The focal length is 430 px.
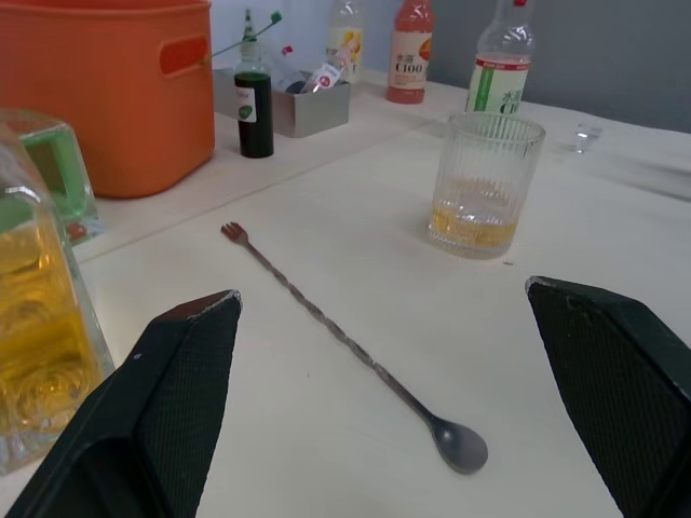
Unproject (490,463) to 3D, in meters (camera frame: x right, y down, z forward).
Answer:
(0.064, 0.090, 0.185)

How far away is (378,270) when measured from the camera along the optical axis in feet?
1.005

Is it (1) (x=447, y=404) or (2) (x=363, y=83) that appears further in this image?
(2) (x=363, y=83)

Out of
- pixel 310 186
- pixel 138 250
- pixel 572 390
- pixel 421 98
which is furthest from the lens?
pixel 421 98

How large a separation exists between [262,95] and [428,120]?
10.77 inches

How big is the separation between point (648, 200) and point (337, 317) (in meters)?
0.364

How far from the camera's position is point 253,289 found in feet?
0.924

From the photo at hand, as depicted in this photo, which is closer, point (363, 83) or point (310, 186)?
point (310, 186)

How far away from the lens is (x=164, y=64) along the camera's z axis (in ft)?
1.140

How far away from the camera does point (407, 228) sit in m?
0.358

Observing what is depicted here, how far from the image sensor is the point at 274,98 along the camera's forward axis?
51.5cm

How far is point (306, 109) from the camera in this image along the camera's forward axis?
1.681ft

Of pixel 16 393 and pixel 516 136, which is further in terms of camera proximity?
pixel 516 136

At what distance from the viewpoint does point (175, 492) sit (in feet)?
0.212

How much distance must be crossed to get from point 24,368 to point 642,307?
20.0 centimetres

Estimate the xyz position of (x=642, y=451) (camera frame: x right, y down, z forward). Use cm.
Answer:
(4.5, 2.9, 6.4)

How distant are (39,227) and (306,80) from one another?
489 millimetres

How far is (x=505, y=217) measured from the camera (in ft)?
1.024

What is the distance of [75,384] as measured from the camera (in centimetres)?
17.8

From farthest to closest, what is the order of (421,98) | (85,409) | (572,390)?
1. (421,98)
2. (572,390)
3. (85,409)

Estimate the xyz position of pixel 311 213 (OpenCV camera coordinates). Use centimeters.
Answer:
(-3.0, -4.0, 37.2)

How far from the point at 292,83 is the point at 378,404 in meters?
0.477

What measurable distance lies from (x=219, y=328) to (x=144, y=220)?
303 mm
